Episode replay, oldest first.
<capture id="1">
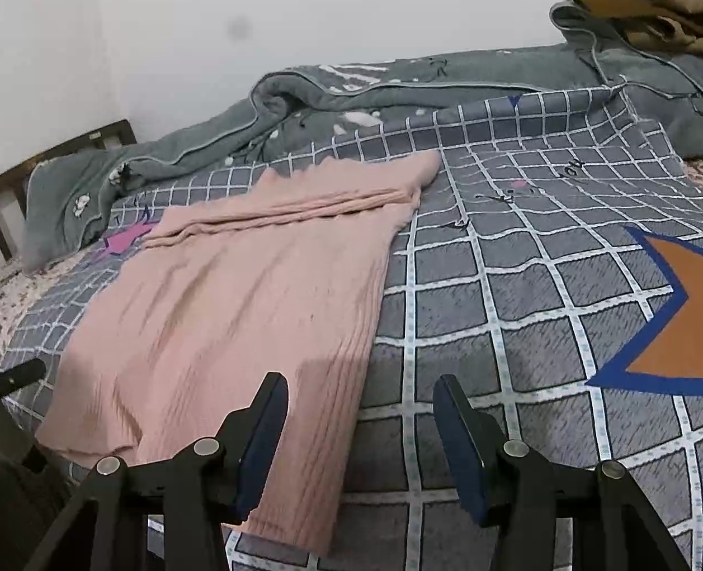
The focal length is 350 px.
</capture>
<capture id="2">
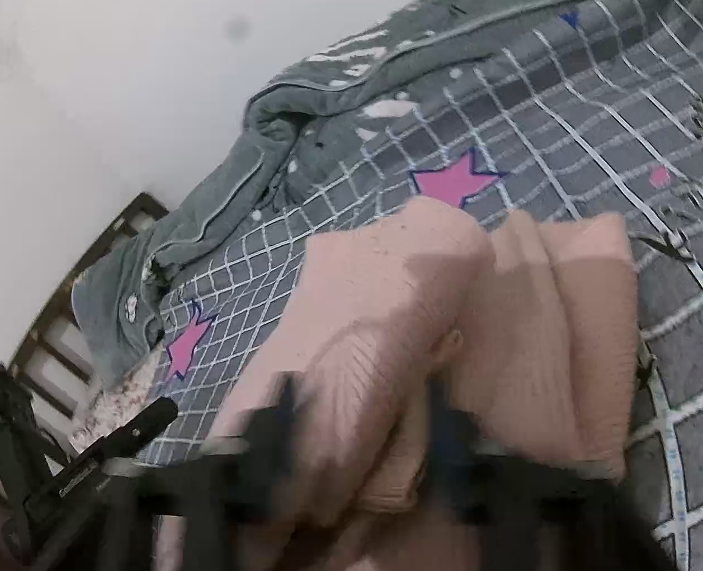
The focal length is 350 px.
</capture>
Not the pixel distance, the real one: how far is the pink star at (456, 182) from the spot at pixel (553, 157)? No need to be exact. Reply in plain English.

The distance of the pink star at (456, 182) from the spot at pixel (553, 157) is about 0.10 m.

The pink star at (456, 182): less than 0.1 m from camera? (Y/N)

N.

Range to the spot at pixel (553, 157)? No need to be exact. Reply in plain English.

Relative to the camera, the spot at pixel (553, 157) sits at a depth of 0.23 m.

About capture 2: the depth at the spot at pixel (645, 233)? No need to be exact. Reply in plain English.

The depth at the spot at pixel (645, 233) is 0.13 m.

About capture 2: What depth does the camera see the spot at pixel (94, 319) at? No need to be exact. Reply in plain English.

In camera coordinates, the spot at pixel (94, 319) has a depth of 0.75 m.

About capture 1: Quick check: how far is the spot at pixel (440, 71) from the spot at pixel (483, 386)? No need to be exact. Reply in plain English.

Taking depth into account, the spot at pixel (440, 71) and the spot at pixel (483, 386) are 0.59 m apart.

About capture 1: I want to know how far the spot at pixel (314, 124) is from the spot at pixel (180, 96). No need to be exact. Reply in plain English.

The estimated distance from the spot at pixel (180, 96) to the spot at pixel (314, 124) is 0.79 m.

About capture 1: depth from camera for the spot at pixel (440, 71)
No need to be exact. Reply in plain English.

Measured from the camera, the spot at pixel (440, 71) is 0.53 m away.

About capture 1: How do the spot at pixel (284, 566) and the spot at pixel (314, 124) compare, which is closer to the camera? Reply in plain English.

When the spot at pixel (284, 566) and the spot at pixel (314, 124) are compared by distance to the camera, the closer is the spot at pixel (284, 566).

